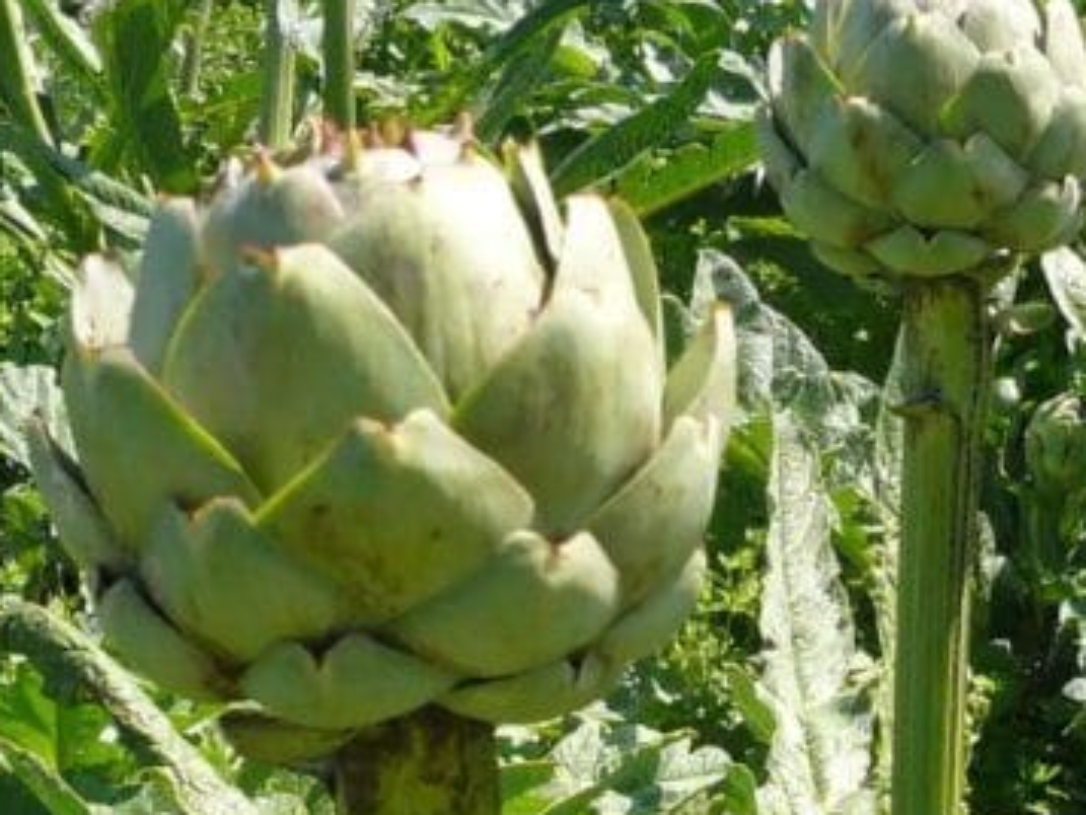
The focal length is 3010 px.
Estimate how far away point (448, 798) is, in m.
0.58
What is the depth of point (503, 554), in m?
0.58
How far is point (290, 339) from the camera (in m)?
0.58
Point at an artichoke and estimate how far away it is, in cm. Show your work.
Location: (387, 442)
Endpoints: (31, 448), (722, 436)
Apparent span = √((722 - 31)² + (448 - 436)²) = 691 px
Physical span ≈ 13.3 cm
Distance = focal length × physical span / apparent span = 3010 × 13.3 / 691 = 57.9 cm
